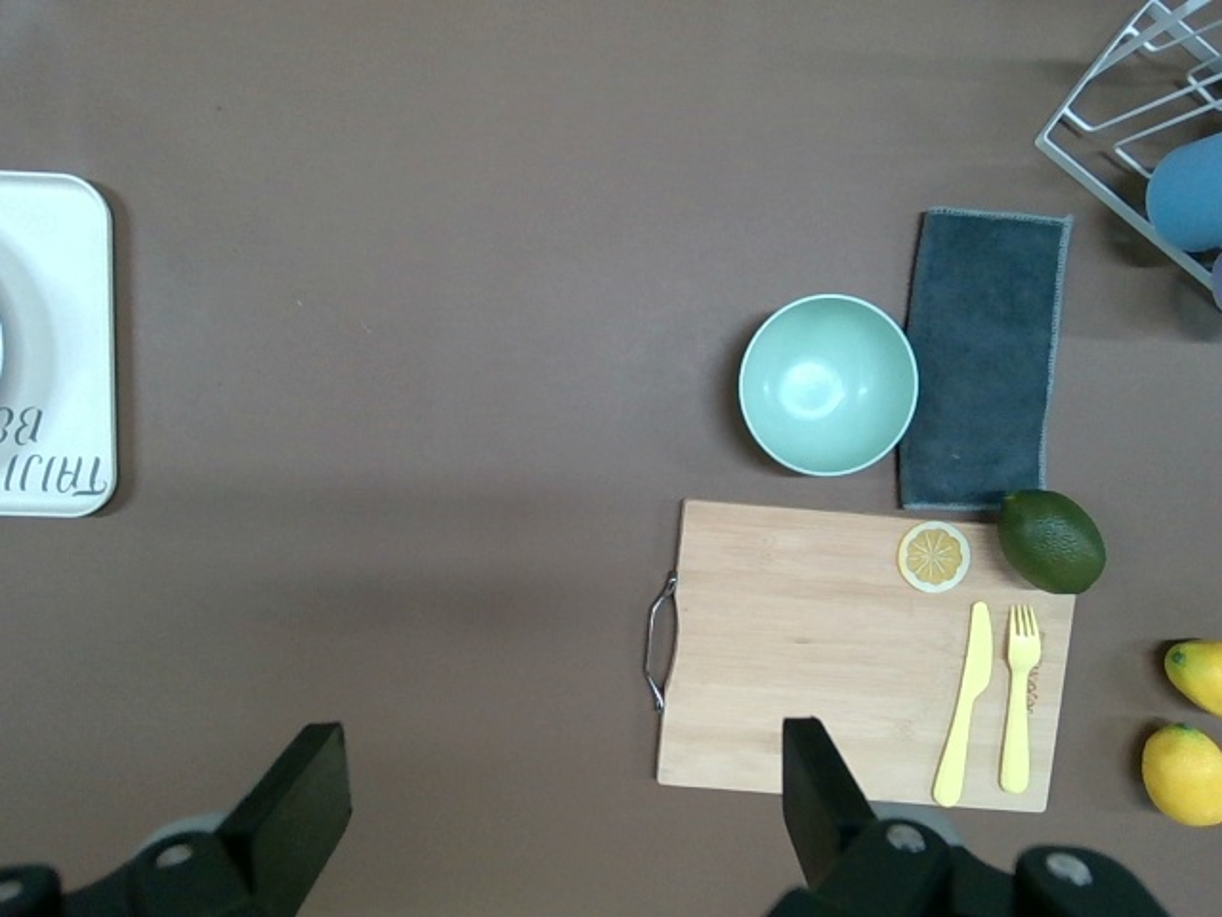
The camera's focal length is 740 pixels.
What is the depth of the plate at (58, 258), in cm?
57.6
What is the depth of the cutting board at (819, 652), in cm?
61.1
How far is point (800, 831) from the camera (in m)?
0.13
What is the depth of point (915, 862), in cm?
9.8
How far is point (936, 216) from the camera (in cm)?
57.5
